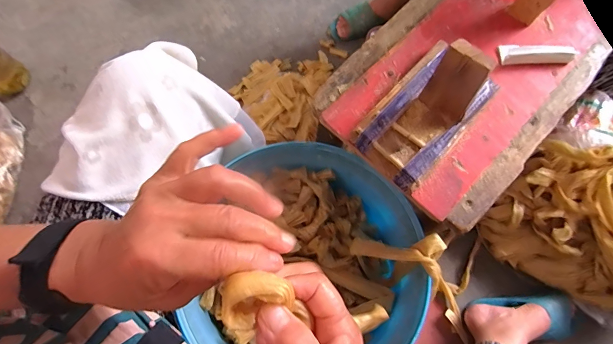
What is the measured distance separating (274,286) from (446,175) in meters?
0.25

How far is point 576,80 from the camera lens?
1.452 ft

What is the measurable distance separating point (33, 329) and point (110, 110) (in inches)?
8.15

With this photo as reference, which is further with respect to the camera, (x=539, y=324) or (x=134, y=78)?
(x=539, y=324)

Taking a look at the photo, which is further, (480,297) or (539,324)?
(480,297)

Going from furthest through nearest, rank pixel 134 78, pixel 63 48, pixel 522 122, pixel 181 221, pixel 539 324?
pixel 63 48
pixel 539 324
pixel 522 122
pixel 134 78
pixel 181 221

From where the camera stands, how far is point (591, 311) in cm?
72.0

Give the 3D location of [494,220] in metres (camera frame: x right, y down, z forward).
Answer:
(0.388, 0.099, 0.757)

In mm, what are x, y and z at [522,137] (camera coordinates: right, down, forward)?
(244, -39, 414)

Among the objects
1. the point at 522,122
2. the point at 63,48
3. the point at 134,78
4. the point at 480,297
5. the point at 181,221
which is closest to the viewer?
the point at 181,221

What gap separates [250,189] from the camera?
0.23 metres

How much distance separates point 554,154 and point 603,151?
7.7 centimetres

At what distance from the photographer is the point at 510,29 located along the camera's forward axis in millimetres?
451

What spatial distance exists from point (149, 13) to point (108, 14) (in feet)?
0.33

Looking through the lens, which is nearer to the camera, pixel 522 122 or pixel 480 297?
pixel 522 122

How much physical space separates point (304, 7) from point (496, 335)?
0.87 m

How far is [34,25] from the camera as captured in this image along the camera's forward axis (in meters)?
0.94

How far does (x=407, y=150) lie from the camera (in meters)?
0.37

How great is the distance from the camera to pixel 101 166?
368 millimetres

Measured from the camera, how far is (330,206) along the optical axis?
0.54 meters

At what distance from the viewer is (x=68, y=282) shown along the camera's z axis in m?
0.24

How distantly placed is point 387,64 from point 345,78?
5.0 centimetres

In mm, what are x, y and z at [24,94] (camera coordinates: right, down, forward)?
(-673, -186, 877)
